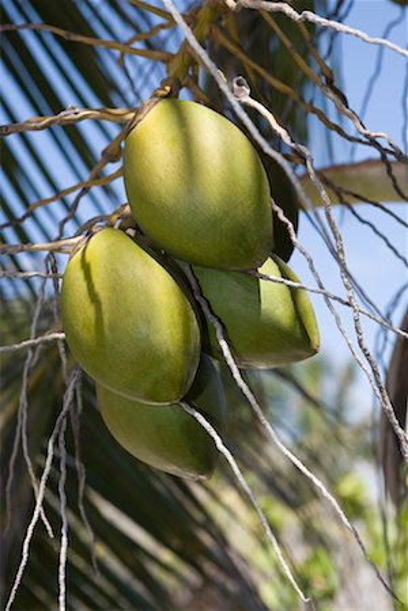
[request] What is the true length of the dried fiber strand located at column 269, row 428, not its size in pixels?
[reply] 0.50m
[request] Distance between the dried fiber strand located at column 269, row 428 and the green coconut located at column 129, row 319 please
[reply] 0.22m
[request] Could a parallel gripper set to 0.2m close around the cluster of coconut located at column 159, row 300? (Y/N)
[reply] N
[request] how big is the green coconut located at column 129, row 319 lengthwise
[reply] 0.23m
[request] Tell me if the dried fiber strand located at column 269, row 428 would slide into a 0.02m opening without touching the sides. (Y/N)
[reply] Y
[request] Before the grasp: does the green coconut located at column 129, row 319 fit within a 0.1m grip aperture? (Y/N)
[reply] N
[request] What is the longest dimension of the cluster of coconut located at column 159, row 300?
[reply] 0.45m
